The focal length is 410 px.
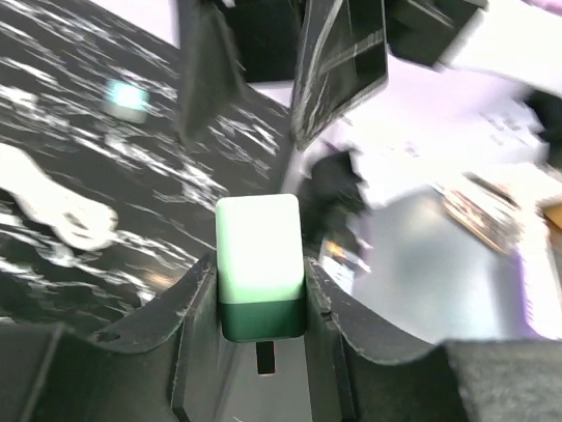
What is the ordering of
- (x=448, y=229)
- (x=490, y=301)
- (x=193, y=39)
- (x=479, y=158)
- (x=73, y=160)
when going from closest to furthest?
(x=193, y=39) → (x=479, y=158) → (x=73, y=160) → (x=490, y=301) → (x=448, y=229)

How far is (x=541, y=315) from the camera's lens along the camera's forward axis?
27.10 inches

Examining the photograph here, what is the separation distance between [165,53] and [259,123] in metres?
0.201

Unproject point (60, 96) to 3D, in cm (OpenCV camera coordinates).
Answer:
(-30.3, -15.7, 54.3)

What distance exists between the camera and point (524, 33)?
0.312 m

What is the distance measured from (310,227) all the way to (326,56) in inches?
15.49

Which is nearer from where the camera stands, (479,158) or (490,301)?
(479,158)

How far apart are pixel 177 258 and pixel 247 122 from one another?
0.286 meters

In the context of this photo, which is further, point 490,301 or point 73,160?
point 490,301

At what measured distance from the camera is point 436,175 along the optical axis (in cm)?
45.6

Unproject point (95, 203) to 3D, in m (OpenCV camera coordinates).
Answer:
(-0.206, -0.008, 0.442)

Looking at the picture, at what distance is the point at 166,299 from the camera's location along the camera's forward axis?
9.7 cm

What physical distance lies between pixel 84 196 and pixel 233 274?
16.90 inches

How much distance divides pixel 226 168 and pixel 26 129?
0.874 ft

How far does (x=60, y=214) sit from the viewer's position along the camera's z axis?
429mm

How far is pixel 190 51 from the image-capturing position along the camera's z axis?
0.199 m

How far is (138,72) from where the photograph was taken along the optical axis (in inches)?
24.88

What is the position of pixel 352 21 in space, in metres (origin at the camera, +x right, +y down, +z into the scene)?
(0.035, -0.093, 0.198)

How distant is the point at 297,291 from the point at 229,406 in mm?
364

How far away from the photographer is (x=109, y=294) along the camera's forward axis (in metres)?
0.437

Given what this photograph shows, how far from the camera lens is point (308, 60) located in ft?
0.550

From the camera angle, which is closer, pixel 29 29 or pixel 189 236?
pixel 189 236

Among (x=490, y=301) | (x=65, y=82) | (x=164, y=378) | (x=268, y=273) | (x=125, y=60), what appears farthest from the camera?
(x=490, y=301)
